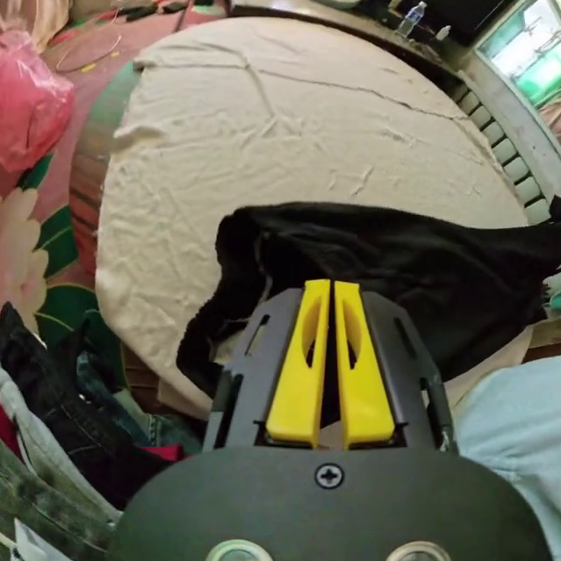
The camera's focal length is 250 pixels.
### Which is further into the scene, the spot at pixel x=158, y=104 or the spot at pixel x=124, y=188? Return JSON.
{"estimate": "spot at pixel x=158, y=104"}

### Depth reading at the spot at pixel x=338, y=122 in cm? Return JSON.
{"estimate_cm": 53.1}

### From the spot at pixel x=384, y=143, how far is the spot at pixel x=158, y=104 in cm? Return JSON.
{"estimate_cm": 55.8}

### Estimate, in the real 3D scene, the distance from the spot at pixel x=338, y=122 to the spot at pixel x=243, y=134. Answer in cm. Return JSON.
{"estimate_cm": 25.1}

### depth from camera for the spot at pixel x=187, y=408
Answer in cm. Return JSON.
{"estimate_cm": 35.3}

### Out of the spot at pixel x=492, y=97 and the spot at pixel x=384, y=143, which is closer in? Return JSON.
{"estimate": "spot at pixel x=384, y=143"}

